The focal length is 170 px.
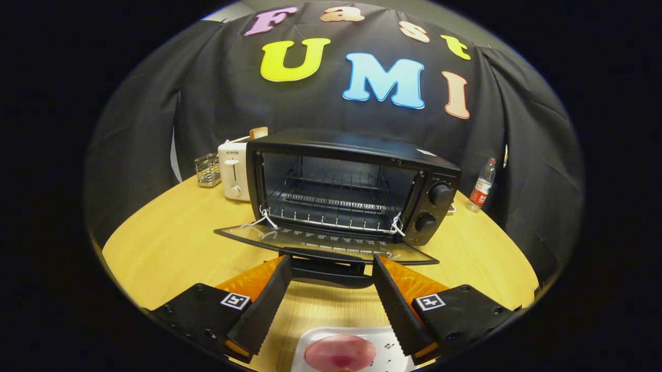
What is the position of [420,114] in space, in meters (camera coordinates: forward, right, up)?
(0.608, 0.379, 0.361)

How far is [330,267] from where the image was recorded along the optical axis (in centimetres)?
14.1

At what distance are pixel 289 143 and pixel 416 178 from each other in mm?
180

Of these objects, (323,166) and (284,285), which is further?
(323,166)

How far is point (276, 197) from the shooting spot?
30.5cm

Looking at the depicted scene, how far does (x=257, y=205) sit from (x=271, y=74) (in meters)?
0.663

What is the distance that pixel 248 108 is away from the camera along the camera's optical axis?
0.597 metres

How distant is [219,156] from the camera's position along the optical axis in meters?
0.327

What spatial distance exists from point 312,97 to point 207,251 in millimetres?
668

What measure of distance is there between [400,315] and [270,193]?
27.1 centimetres

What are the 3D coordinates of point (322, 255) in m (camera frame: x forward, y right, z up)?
(0.142, -0.008, -0.071)

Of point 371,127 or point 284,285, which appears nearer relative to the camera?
point 284,285

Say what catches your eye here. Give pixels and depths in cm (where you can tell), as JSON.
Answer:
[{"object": "white tray", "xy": [311, 338]}, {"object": "round light-wood table", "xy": [169, 244]}, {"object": "black door handle", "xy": [332, 271], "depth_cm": 13.5}]

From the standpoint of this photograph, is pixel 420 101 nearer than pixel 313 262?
No

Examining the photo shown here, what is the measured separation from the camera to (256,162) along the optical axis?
0.745 ft

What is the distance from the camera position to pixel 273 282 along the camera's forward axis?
9.1 cm

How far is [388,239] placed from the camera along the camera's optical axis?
260 millimetres

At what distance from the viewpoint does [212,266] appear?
0.635 feet
